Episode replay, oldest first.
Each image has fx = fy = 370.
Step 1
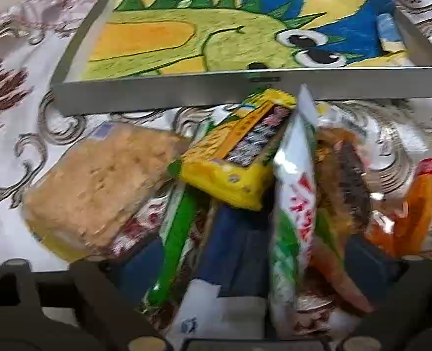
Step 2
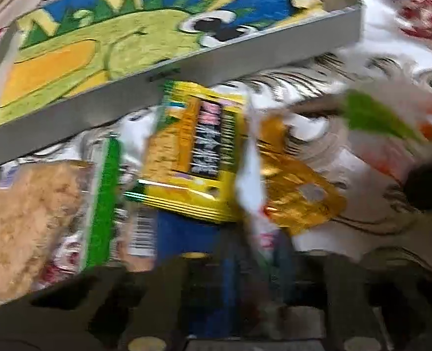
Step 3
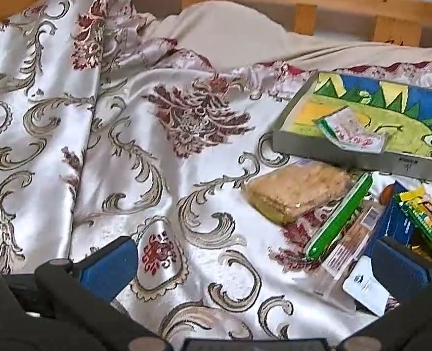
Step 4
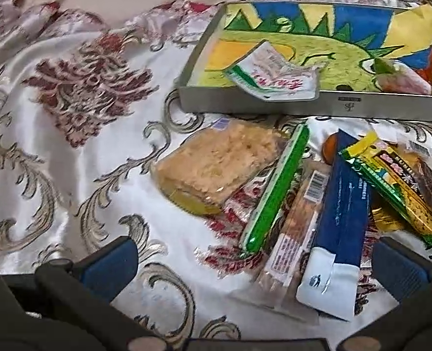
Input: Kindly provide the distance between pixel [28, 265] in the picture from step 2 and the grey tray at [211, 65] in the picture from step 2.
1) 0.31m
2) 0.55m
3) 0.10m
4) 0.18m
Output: 4) 0.18m
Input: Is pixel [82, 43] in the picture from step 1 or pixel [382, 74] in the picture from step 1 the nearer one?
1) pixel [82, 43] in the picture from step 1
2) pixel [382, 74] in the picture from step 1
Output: 2) pixel [382, 74] in the picture from step 1
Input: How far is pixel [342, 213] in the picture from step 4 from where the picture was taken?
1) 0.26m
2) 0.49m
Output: 1) 0.26m
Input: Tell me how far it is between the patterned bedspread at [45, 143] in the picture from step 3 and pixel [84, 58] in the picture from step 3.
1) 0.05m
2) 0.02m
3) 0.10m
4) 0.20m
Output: 4) 0.20m
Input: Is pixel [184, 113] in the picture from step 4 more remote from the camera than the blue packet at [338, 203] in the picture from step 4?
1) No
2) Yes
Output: 2) Yes
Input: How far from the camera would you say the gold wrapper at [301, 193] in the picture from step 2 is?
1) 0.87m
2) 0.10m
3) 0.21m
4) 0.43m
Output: 3) 0.21m
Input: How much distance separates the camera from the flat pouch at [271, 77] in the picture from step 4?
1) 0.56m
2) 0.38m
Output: 2) 0.38m
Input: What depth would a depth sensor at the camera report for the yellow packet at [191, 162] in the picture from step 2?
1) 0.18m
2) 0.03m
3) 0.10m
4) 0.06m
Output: 1) 0.18m
